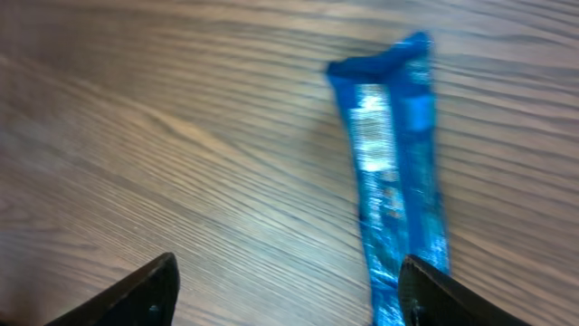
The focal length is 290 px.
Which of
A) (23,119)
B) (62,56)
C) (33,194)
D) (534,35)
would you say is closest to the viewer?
(534,35)

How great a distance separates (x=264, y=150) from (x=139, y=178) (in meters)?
0.123

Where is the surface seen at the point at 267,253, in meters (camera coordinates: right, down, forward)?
(-0.016, 0.076, 0.244)

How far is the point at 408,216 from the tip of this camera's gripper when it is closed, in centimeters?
11.9

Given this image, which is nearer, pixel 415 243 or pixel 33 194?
pixel 415 243

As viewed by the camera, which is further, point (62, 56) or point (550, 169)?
point (62, 56)

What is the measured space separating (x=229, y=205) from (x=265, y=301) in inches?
3.74

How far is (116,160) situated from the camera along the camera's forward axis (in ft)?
0.850

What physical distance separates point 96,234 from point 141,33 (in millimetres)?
206

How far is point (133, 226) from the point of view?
27.7 cm

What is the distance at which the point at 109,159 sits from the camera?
0.261 metres

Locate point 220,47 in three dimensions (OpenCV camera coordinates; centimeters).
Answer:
(-4.6, -7.9, 20.3)

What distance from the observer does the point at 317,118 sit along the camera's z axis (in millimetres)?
199

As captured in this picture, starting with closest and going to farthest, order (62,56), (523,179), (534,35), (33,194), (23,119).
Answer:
(534,35) → (523,179) → (62,56) → (23,119) → (33,194)

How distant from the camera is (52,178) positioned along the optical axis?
28.8 centimetres

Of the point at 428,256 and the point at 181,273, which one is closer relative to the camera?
the point at 428,256

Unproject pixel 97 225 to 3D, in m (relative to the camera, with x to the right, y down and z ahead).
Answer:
(-0.189, 0.063, 0.291)

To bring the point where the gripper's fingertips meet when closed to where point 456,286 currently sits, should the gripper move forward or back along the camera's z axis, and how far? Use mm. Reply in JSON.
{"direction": "back", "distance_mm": 26}

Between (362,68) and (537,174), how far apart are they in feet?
0.401

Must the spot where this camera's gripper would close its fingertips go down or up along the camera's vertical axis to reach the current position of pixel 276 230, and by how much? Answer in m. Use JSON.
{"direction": "down", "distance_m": 0.020}

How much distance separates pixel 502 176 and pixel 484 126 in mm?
34

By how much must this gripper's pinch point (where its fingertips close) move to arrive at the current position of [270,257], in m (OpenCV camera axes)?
(-0.014, 0.045, 0.150)

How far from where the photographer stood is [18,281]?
357 millimetres

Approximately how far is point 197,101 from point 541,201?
9.30 inches

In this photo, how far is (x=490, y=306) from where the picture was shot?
0.199 ft

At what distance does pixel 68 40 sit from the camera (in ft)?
0.771

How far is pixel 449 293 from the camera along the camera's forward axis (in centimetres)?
6.5
